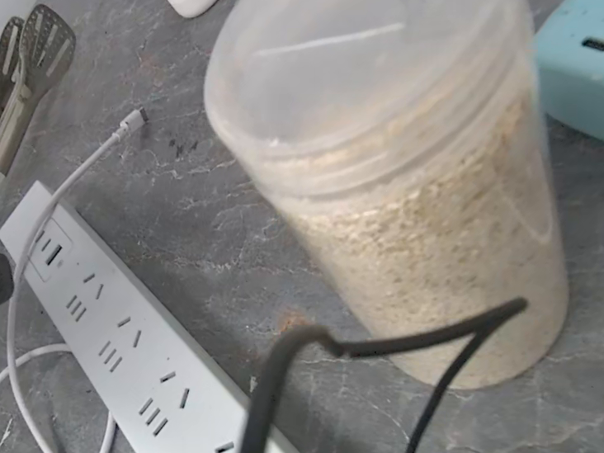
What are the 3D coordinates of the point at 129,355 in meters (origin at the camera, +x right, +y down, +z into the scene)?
(-0.074, 0.051, 0.224)

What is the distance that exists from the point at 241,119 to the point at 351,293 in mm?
52

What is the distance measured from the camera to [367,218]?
112 mm

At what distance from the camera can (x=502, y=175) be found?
117mm

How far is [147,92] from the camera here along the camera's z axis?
37.1 cm

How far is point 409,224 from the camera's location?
0.115 m

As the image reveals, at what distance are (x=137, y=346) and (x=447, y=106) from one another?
0.552 feet

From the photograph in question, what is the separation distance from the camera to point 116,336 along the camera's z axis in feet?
0.766

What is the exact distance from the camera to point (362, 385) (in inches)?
7.69

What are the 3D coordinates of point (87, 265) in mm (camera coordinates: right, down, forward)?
(-111, 19, 272)

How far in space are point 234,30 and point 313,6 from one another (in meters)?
0.019

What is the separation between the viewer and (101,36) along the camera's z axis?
0.442 m

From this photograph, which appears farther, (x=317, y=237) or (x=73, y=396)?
(x=73, y=396)

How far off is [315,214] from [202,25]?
1.006 feet

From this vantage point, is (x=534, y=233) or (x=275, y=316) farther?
(x=275, y=316)

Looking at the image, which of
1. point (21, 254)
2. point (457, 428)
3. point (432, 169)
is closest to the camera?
point (432, 169)

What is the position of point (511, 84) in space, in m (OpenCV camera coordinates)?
(0.036, -0.022, 0.109)

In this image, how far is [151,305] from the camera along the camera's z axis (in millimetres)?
234

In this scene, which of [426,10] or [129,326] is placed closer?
[426,10]

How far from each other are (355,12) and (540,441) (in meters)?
0.120

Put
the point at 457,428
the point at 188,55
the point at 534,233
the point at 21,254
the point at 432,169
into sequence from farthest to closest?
the point at 188,55, the point at 21,254, the point at 457,428, the point at 534,233, the point at 432,169

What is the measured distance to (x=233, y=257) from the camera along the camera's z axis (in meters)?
0.263

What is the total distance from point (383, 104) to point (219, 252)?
0.179 m
